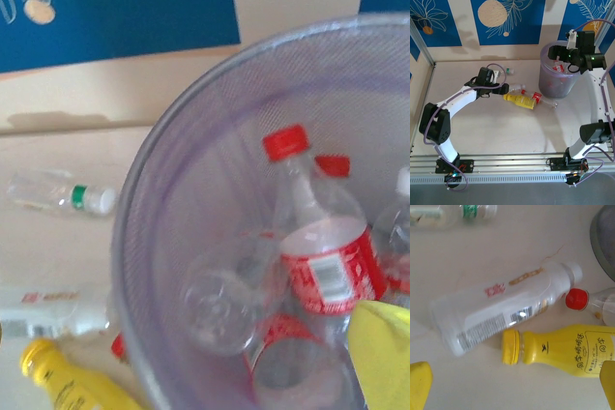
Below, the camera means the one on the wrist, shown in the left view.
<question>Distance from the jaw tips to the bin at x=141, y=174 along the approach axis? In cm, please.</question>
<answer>13.3 cm.</answer>
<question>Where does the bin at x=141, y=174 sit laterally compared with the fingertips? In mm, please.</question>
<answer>Left by 18 mm.</answer>
